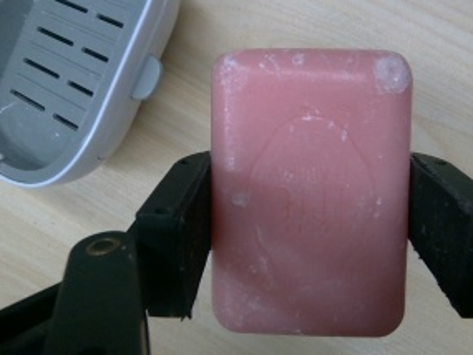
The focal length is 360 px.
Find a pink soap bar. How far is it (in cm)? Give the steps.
Location: (311, 105)
Endpoints: (213, 189), (407, 194)
Size in pixels = √((407 − 213)² + (194 − 189)²) = 194 px
True size ≈ 4.7 cm
Distance = focal length × true size ÷ size in pixels = 360 × 4.7 ÷ 194 = 8.7 cm
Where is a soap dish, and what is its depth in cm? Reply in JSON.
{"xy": [77, 17], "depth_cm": 16.8}
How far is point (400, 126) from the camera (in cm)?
8.4
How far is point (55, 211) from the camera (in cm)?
20.1
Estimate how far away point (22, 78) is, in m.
0.173
